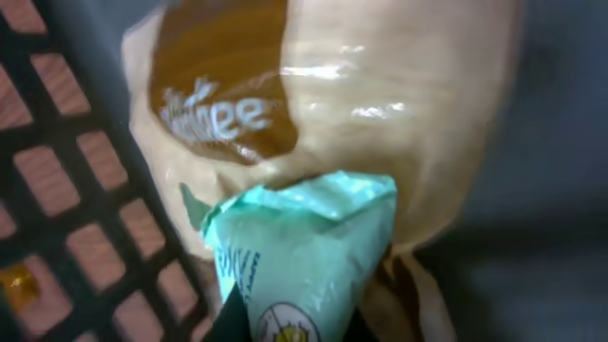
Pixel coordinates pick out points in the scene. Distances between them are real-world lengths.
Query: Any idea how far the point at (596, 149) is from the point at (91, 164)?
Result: around 19.3 cm
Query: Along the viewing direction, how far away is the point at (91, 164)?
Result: around 13.6 cm
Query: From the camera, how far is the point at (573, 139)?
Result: around 10.1 cm
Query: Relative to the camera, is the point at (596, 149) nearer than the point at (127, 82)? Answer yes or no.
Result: yes
